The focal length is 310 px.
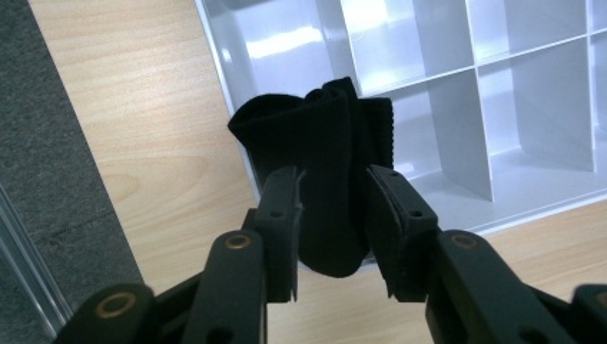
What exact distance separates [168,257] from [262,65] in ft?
0.489

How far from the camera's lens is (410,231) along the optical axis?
7.5 centimetres

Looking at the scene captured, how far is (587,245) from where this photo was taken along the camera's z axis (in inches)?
10.14

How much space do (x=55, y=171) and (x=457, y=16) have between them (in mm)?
991

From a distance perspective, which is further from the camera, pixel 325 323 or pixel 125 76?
pixel 325 323

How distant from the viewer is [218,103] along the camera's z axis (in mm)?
202

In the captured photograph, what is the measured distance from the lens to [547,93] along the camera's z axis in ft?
0.628

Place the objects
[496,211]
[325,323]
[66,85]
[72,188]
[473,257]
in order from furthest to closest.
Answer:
[72,188], [325,323], [66,85], [496,211], [473,257]

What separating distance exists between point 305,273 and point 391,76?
154 mm

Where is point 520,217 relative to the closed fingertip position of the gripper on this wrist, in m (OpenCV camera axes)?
(0.099, 0.015, 0.041)

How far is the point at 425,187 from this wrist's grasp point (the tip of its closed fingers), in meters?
0.125

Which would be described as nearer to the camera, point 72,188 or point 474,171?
point 474,171

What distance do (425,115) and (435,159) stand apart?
3.3 centimetres

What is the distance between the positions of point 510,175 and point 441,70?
8.2 centimetres

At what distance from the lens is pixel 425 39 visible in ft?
0.643

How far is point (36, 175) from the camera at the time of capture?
0.818 meters

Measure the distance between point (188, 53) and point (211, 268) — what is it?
6.70 inches

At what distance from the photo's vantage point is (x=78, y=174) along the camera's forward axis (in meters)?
0.817

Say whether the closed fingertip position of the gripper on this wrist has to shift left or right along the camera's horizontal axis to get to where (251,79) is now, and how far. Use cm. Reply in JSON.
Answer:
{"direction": "left", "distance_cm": 4.3}

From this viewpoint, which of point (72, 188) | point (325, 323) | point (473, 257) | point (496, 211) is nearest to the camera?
point (473, 257)

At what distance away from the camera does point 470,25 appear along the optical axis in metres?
0.152

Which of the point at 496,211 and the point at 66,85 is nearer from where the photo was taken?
the point at 496,211

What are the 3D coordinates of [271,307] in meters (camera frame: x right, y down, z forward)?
(-0.025, 0.104, 0.239)

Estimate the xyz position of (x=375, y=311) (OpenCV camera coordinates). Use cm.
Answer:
(5.8, 11.2, 25.0)

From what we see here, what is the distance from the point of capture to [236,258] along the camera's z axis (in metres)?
0.064

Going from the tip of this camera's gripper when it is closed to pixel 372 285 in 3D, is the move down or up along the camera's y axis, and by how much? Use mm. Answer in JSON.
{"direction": "down", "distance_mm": 82}

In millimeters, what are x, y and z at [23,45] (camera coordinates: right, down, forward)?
(-669, -303, 738)
